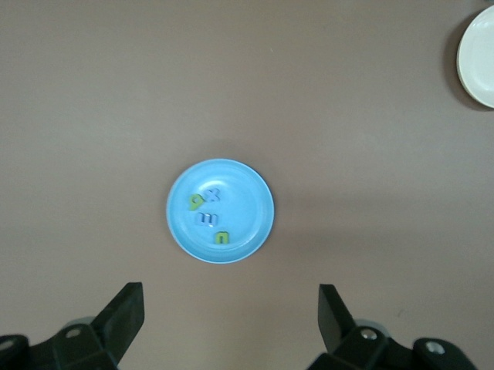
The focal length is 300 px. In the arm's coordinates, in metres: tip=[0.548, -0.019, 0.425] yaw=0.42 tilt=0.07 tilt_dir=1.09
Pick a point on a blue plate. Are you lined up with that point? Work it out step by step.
Blue plate: pixel (251, 193)
Spot straight below the gripper: (232, 211)
Error right in the image ≈ 0.036 m
Error up in the image ≈ 0.034 m
Image right, in the arm's axes = (cos(yaw), sin(yaw)) = (cos(0.42), sin(0.42)) = (0.913, 0.408)
Image up, in the arm's axes = (-sin(yaw), cos(yaw)) = (-0.408, 0.913)
Move = error right × image right + error up × image up = 0.036 × (0.913, 0.408) + 0.034 × (-0.408, 0.913) = (0.019, 0.046) m
Target = tip + move = (0.548, -0.019) + (0.019, 0.046) = (0.567, 0.027) m
Distance to move = √(0.019² + 0.046²) = 0.050 m
Lined up (within 0.02 m)? 0.050 ≥ 0.02, so no
